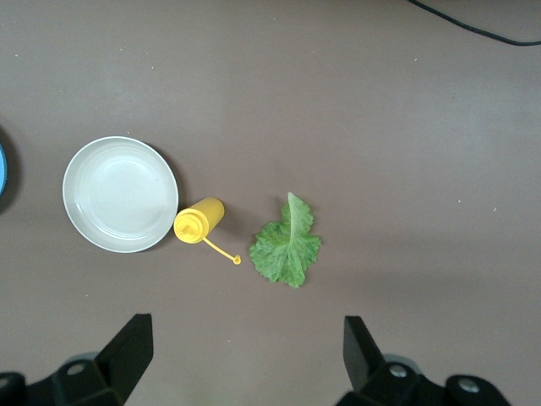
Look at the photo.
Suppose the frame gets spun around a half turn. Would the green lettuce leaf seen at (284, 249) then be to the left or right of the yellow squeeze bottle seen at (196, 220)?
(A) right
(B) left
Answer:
(B)
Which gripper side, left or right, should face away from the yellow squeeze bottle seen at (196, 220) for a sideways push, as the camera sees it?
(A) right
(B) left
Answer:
(A)
